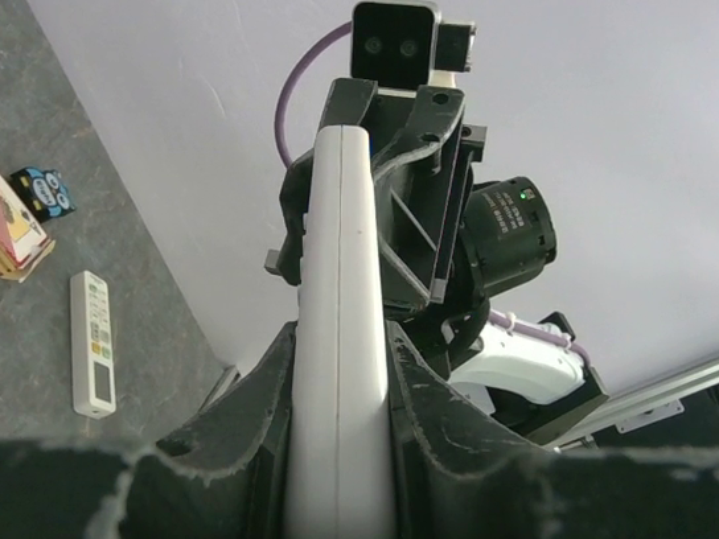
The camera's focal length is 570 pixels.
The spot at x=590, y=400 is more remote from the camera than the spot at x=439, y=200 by 0.278 m.
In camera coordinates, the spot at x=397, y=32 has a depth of 0.287 m.
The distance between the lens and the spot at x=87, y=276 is 0.577 m.
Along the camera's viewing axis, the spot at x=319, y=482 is 0.085 m out.
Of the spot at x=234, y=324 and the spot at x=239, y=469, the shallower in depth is the spot at x=239, y=469.
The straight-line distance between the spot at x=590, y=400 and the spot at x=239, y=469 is 0.520 m.
